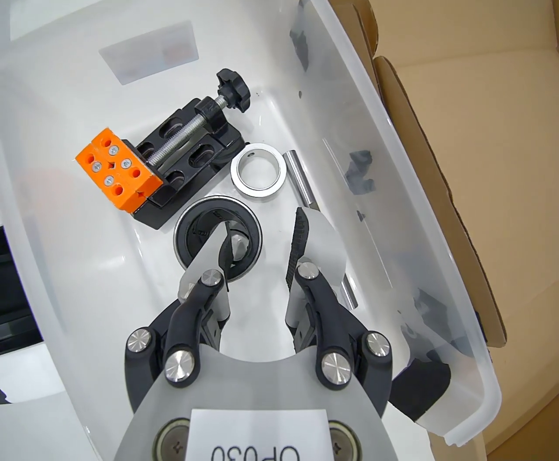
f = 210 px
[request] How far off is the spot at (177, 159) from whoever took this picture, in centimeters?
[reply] ~15.9cm
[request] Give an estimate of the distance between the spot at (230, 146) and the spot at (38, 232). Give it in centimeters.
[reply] ~18.8cm
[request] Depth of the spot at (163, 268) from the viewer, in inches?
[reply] ~7.3in
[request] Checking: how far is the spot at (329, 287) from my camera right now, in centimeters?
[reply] ~8.3cm
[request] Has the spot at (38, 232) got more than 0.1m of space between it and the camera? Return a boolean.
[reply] True
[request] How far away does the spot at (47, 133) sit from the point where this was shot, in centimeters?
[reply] ~18.1cm
